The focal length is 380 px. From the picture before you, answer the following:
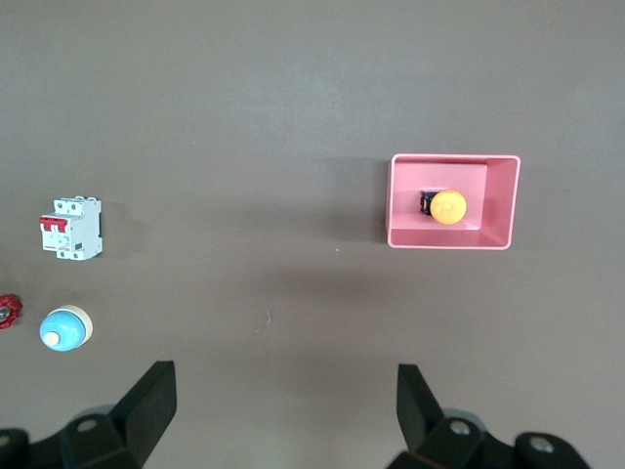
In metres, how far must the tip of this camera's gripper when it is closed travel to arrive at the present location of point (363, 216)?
0.36

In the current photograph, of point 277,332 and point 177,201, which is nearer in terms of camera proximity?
point 177,201

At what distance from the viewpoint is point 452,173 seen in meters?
0.49

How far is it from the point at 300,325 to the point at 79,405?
0.38 meters

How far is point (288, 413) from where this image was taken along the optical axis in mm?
580

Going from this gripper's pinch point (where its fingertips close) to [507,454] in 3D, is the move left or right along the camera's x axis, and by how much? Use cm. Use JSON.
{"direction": "right", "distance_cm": 6.2}

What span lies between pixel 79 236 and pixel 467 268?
51.7 centimetres

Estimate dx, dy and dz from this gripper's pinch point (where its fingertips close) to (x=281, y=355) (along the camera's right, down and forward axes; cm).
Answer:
(-3.8, 11.6, 39.5)

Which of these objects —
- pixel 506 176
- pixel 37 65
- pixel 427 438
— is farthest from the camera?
pixel 37 65

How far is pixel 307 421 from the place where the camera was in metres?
0.58

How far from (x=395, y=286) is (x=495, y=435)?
29.1cm

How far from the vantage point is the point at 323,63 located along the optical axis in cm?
47.0

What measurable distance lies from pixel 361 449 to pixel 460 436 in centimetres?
56.5

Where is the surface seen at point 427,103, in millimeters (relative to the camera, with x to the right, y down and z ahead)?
(142, -168, 476)

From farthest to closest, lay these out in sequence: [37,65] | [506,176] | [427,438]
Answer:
[37,65]
[506,176]
[427,438]

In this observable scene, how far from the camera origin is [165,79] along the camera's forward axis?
18.89 inches

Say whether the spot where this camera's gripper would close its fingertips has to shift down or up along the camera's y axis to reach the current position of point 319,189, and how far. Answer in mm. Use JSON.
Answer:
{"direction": "up", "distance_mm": 122}

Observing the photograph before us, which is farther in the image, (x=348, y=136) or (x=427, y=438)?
(x=348, y=136)

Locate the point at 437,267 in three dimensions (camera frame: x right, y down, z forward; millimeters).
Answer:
(169, 43, 522)

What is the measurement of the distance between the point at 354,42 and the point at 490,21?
0.17 metres

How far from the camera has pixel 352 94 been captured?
1.564 feet

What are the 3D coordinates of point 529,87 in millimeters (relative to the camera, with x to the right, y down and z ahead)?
(268, -186, 468)

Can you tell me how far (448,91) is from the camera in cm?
47.2

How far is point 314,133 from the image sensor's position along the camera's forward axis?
1.603 feet

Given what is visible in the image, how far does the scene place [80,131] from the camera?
49.7cm

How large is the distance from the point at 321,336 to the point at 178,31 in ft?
1.47
